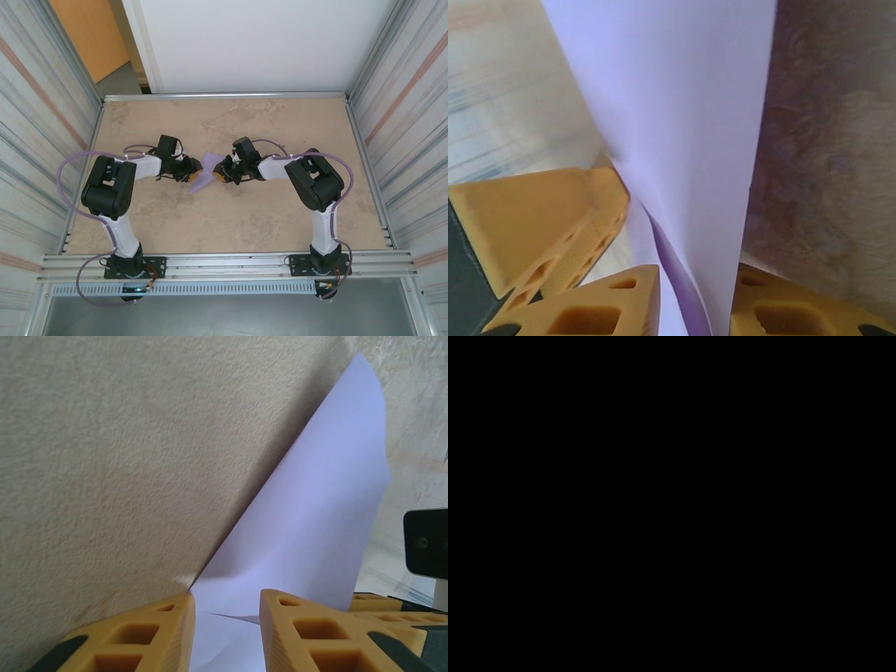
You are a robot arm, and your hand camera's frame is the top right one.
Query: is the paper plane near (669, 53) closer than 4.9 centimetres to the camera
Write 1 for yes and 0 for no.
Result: 0
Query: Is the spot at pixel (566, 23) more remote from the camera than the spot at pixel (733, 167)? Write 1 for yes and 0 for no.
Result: 1
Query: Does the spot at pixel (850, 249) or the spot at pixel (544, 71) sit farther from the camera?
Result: spot at pixel (544, 71)
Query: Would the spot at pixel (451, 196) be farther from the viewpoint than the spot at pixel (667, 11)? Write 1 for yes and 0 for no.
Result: 1
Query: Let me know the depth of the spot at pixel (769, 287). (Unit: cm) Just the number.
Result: 7.8
